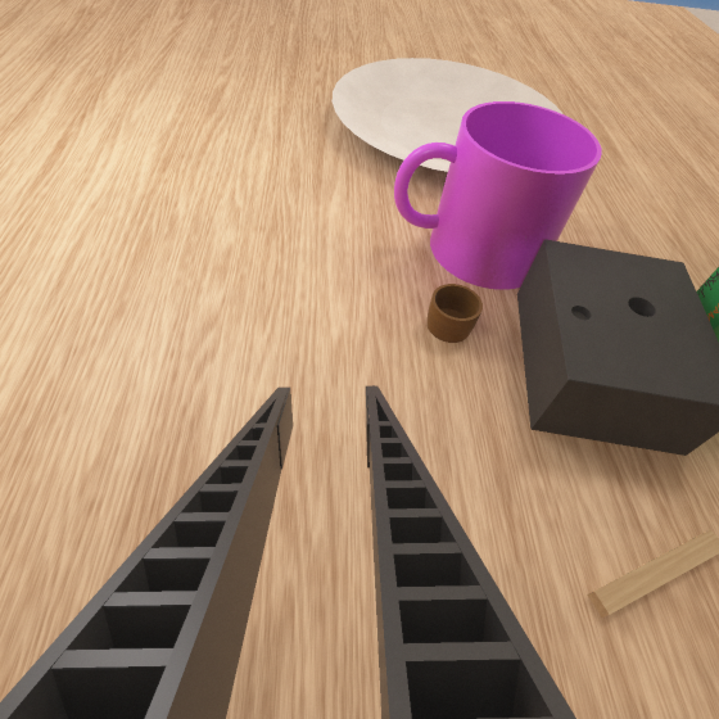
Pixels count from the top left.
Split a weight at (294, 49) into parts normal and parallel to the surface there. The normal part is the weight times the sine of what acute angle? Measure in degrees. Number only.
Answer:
90
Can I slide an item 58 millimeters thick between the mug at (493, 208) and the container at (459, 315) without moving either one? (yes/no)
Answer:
no
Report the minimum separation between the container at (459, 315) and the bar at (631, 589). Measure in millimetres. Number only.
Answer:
157
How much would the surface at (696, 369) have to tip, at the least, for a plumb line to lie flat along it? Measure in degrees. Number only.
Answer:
90
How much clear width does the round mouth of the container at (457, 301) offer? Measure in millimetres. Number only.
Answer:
29
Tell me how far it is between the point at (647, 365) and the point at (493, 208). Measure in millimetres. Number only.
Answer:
132
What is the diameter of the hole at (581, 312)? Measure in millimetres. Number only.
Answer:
11
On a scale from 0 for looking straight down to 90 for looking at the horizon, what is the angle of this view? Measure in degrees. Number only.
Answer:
38
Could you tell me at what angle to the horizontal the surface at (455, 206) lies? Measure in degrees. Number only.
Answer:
90
